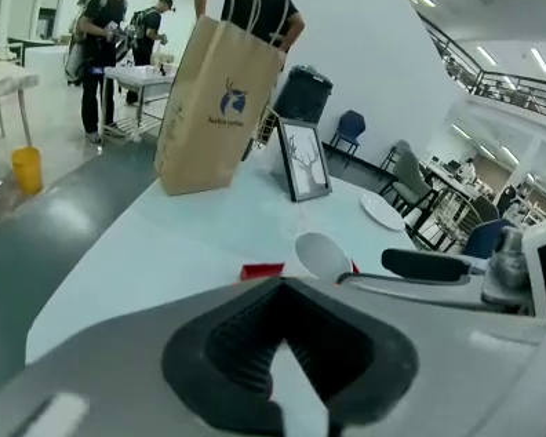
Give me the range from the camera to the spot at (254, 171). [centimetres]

Depth: 49.6 cm.

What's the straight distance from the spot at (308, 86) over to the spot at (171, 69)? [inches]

About 60.6 in apart.

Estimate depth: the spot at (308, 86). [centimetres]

Around 209.9 cm.

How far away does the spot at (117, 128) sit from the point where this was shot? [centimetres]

Roughly 166.5 cm.

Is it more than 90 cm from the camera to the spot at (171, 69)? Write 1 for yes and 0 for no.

1

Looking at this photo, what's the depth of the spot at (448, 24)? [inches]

The depth is 95.5 in.

